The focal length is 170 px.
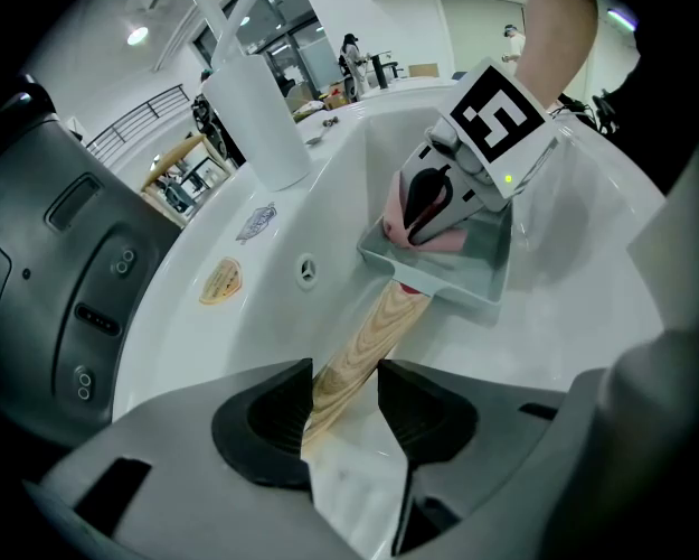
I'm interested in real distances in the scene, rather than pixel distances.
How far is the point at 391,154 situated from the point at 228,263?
305mm

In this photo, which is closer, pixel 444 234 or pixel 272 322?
pixel 272 322

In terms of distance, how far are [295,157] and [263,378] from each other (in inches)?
6.46

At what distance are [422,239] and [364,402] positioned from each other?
0.19 meters

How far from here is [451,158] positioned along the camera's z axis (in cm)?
12.3

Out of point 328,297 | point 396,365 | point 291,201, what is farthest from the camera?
point 328,297

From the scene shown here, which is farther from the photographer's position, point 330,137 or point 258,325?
point 330,137

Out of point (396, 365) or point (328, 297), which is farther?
point (328, 297)

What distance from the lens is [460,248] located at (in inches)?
7.23

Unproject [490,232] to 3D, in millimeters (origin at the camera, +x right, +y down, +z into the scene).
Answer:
(204, -68, 199)

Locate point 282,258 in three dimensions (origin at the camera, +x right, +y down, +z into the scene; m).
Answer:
(-0.045, -0.015, 0.108)

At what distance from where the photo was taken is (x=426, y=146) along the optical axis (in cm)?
13.9

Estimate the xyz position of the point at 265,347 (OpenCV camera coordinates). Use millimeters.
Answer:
(-53, 43, 96)

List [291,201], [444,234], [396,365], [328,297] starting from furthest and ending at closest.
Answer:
[444,234], [328,297], [291,201], [396,365]

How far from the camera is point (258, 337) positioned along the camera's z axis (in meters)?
0.09

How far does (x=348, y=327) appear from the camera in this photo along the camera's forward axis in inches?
7.08

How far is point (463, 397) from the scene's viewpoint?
4.8 cm

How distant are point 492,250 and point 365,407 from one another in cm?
24.5

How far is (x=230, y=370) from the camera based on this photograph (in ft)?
0.25

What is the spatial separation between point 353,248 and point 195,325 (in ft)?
0.55

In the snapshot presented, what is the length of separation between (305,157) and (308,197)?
1.92 inches

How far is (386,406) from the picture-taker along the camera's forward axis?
3.36 inches

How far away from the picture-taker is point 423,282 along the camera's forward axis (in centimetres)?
14.9
